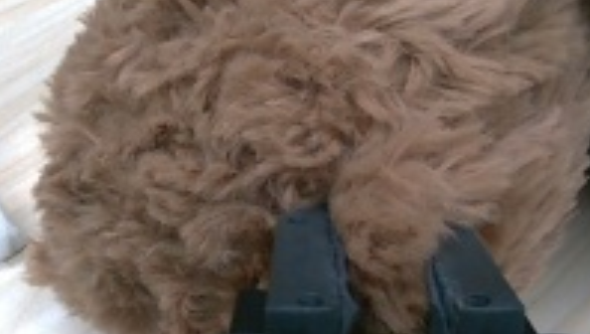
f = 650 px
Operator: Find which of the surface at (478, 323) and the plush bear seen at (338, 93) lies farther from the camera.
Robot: plush bear seen at (338, 93)
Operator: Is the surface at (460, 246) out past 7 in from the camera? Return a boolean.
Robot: false
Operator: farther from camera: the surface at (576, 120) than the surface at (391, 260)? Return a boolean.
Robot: true
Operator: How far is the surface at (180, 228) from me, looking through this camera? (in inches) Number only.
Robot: 4.2
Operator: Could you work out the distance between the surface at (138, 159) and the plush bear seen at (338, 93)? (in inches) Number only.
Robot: 1.4
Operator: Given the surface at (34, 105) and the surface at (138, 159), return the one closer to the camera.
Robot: surface at (138, 159)
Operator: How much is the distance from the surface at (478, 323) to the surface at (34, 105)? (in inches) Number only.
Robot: 8.4
